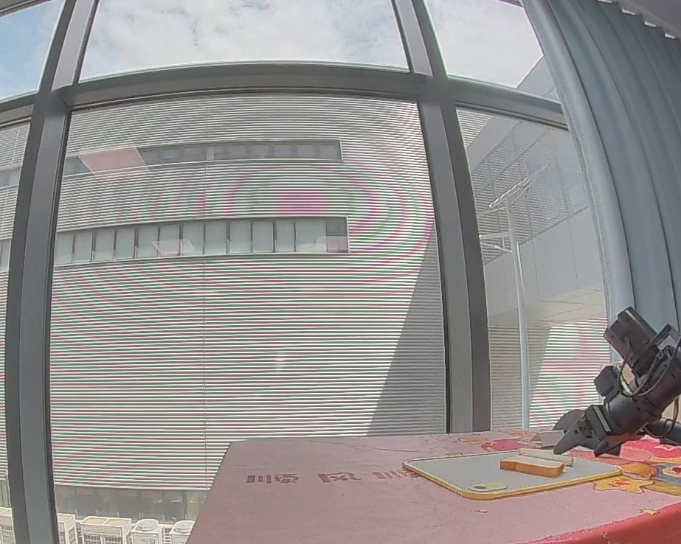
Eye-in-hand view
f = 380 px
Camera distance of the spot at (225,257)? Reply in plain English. Measured from the camera, the spot at (225,257) is 1271 millimeters away.
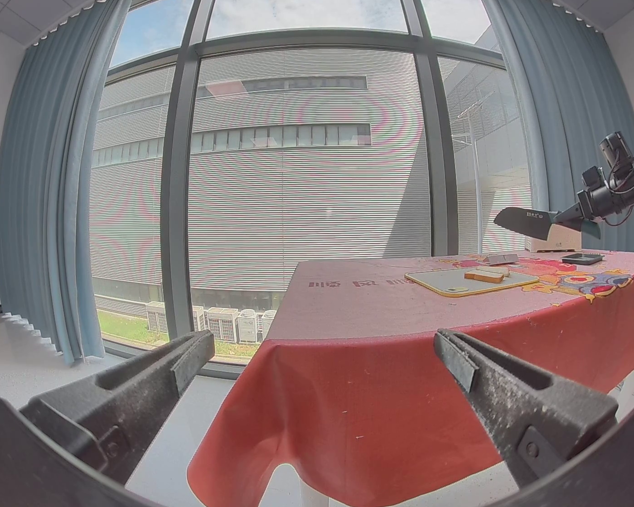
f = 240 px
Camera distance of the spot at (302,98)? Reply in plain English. Measured from the camera, the spot at (302,98) is 1149 millimeters away.
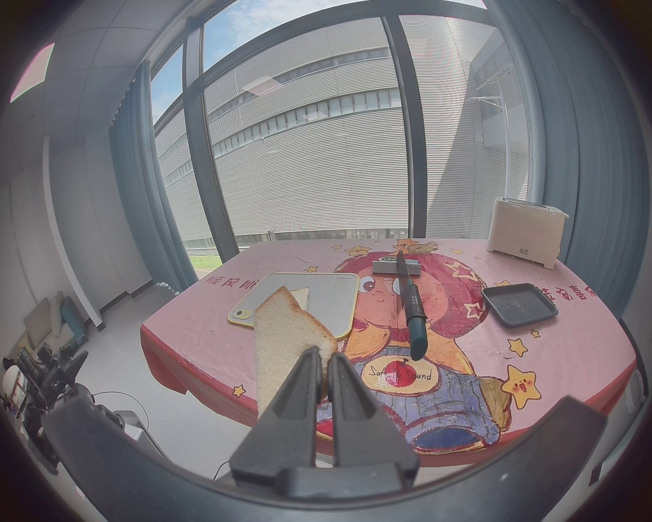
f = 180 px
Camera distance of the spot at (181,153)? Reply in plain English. Measured from the camera, the spot at (181,153) is 1184 millimeters away.
